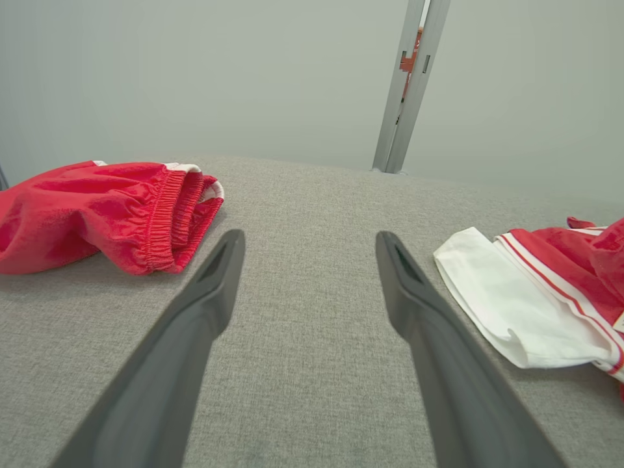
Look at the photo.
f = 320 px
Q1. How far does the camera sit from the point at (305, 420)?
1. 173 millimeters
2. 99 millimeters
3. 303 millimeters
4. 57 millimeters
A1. 1

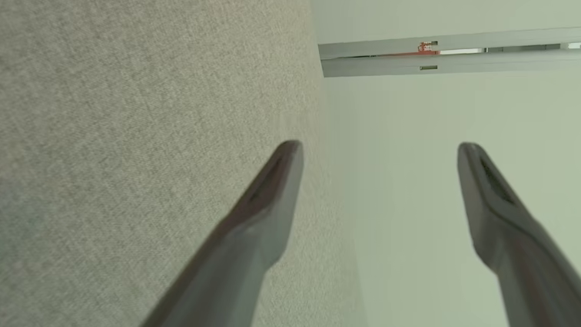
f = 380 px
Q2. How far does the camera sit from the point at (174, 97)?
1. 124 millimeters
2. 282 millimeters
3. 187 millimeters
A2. 3

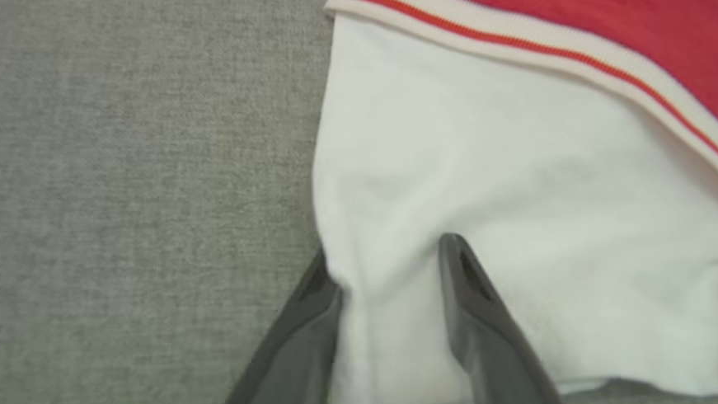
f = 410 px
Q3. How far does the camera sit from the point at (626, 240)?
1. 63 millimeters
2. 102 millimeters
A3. 2

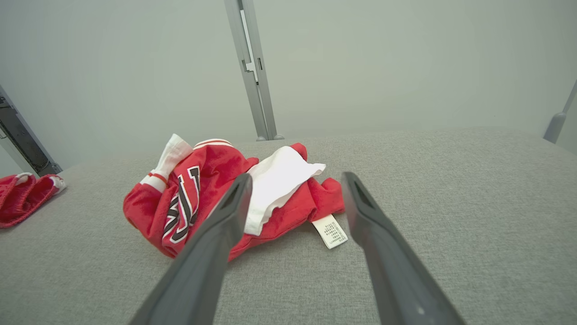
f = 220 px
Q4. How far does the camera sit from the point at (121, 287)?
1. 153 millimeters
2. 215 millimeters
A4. 2

